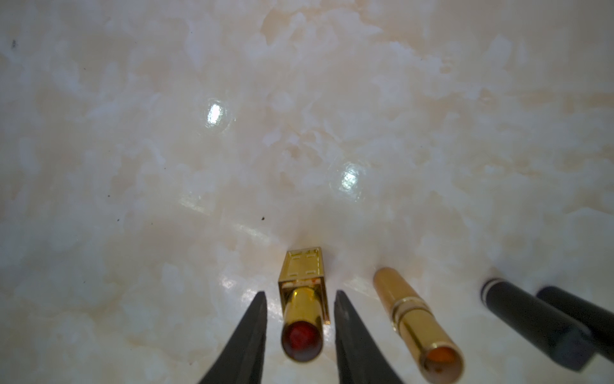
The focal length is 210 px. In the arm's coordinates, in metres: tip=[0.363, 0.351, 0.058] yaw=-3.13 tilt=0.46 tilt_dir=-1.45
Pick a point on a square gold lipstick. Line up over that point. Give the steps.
Square gold lipstick: at (302, 309)
Where the gripper would land: (301, 306)
Gap right in the image: about 0.001 m
Gap up in the image: about 0.005 m
Image right, in the arm's axes = (cos(yaw), sin(yaw)) = (cos(-3.13), sin(-3.13)) = (-1.000, -0.012)
Image up, in the arm's axes = (-sin(yaw), cos(yaw)) = (0.012, -1.000)
Move = gap right * image right + gap up * image up = 0.001 * (-1.000, -0.012) + 0.005 * (0.012, -1.000) = (-0.001, -0.005) m
Target = tip + move = (0.363, 0.351) + (-0.001, -0.005) = (0.362, 0.346) m
Distance to move = sqrt((-0.001)^2 + (-0.005)^2) = 0.005 m
Lined up to begin with (within 0.02 m)? 0.005 < 0.02, so yes
